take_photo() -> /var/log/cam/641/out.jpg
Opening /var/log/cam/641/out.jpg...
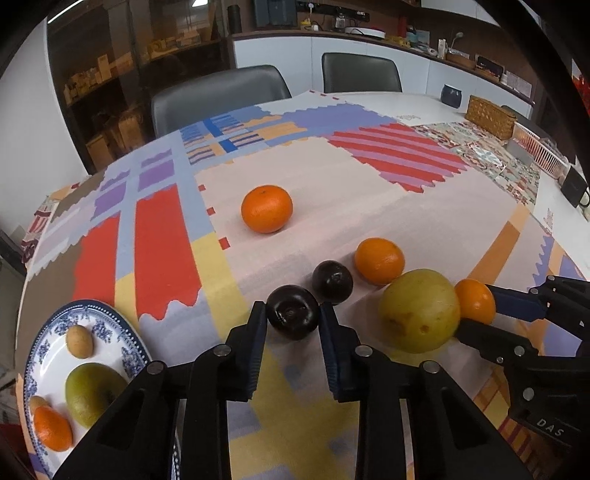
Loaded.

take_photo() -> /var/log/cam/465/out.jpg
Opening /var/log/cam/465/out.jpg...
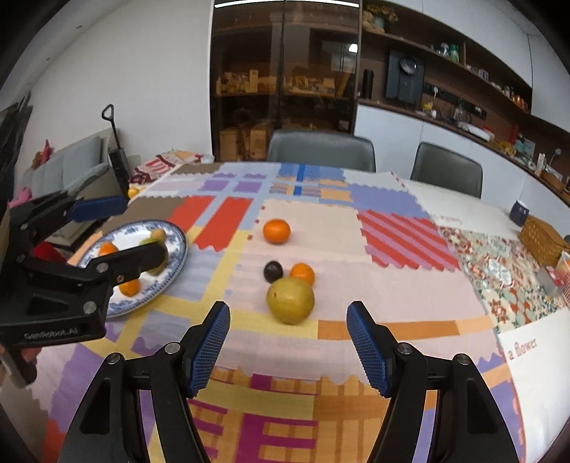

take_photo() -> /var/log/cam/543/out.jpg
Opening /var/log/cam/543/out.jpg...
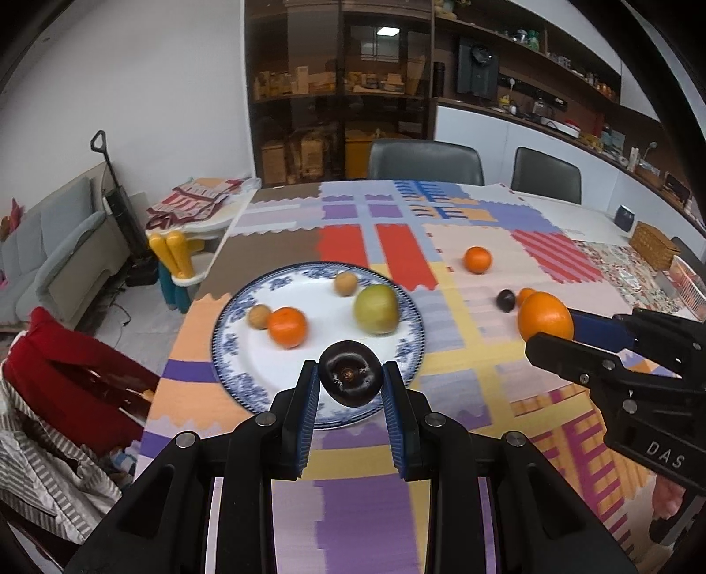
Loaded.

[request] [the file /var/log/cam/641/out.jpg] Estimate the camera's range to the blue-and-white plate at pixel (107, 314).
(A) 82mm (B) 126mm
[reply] B
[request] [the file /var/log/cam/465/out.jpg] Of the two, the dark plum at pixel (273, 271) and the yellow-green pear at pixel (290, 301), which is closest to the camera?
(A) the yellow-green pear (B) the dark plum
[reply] A
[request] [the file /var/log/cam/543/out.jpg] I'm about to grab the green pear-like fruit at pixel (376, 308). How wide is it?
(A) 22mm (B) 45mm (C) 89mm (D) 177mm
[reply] B
